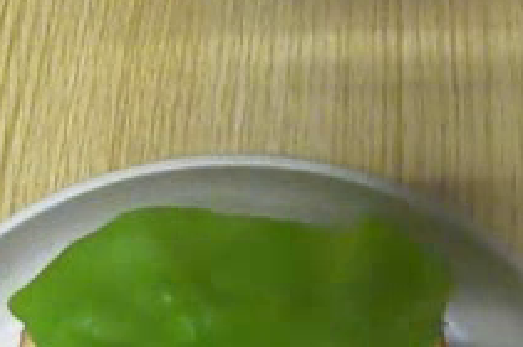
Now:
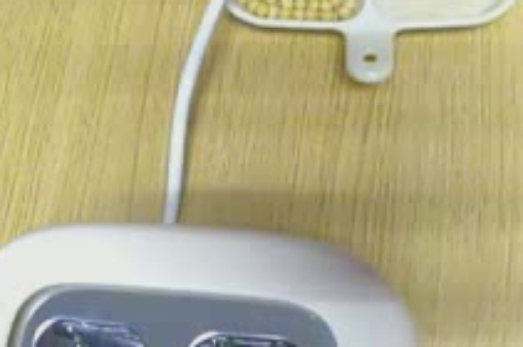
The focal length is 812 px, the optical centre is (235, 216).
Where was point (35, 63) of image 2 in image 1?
out of view
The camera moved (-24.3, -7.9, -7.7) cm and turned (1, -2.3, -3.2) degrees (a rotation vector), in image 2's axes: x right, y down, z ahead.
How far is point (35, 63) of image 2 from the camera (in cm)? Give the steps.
In image 1: out of view, so can't triangulate
Depth by eye ≈ 42.3 cm
